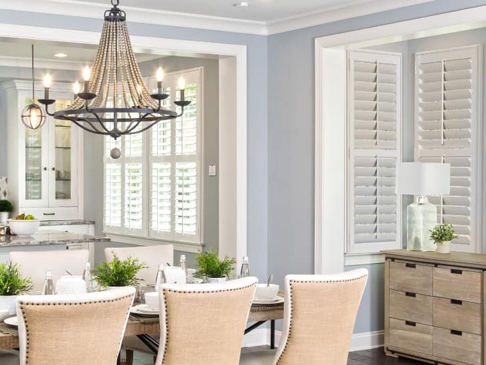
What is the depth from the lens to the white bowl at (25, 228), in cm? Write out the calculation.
Edge pixels: (7, 224), (40, 224)
Actual size parallel to the image plane ≈ 24.6 cm
Size in the image = 40 - 7 = 33 px
Focal length ≈ 830 px
Depth = focal length * actual size / size in the image = 830 * 24.6 / 33 = 618.7 cm
